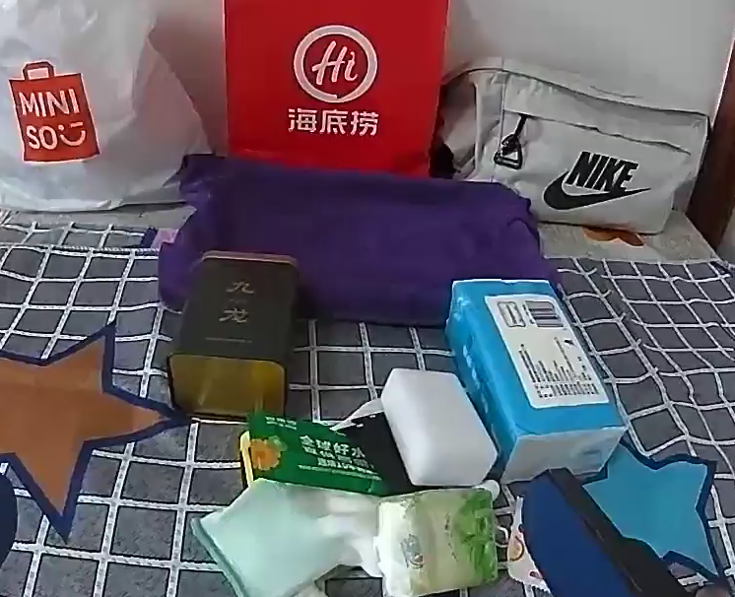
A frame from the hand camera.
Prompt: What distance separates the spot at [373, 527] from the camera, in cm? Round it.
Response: approx. 31 cm

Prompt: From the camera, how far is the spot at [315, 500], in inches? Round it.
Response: approx. 13 in

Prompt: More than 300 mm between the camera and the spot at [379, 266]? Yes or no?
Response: yes

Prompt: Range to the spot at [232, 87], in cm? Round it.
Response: approx. 60 cm

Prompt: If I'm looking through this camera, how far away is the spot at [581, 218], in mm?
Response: approx. 692 mm

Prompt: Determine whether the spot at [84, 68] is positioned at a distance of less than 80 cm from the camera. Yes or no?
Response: yes

